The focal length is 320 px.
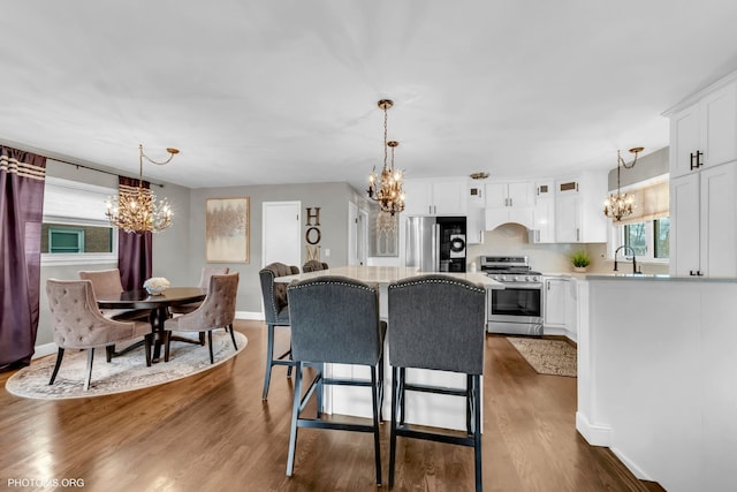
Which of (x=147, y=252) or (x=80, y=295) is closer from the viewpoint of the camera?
(x=80, y=295)

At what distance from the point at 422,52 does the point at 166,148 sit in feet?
10.2

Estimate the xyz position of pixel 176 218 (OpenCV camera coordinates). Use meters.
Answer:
(-3.30, -0.48, 5.47)

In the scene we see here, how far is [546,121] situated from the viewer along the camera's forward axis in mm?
2824

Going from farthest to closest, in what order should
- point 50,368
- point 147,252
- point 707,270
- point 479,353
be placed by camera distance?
1. point 147,252
2. point 50,368
3. point 707,270
4. point 479,353

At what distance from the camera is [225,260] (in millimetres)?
5633

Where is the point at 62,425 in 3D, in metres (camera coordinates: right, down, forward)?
(-2.13, 1.25, 2.21)

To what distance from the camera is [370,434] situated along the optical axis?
2.12 m

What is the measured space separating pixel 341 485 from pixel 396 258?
383 cm

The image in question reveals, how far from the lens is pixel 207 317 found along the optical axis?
132 inches

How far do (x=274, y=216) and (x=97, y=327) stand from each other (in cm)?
304

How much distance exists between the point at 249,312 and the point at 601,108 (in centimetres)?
544

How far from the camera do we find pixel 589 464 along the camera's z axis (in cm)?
182

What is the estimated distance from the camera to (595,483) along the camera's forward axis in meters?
1.67

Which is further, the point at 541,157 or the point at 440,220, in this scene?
the point at 440,220

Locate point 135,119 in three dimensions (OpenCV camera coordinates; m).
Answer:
(-2.02, -1.10, 2.75)

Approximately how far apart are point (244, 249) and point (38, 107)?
3.30m

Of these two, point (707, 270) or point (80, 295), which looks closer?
point (707, 270)

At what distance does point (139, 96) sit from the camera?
2.35 m

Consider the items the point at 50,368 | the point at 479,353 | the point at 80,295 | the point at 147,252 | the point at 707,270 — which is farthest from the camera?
the point at 147,252

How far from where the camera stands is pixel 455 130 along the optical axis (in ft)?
9.98

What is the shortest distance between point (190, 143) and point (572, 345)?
5.17 m

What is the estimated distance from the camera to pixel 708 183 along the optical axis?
7.35 ft
